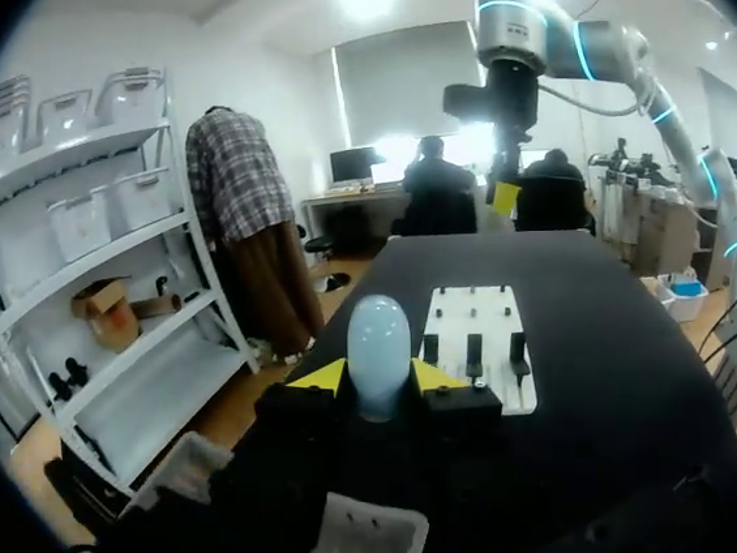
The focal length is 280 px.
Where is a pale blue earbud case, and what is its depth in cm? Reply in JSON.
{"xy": [378, 354], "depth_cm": 10.1}
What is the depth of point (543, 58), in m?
0.214
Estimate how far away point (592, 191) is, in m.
2.089
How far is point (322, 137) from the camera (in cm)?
283.7
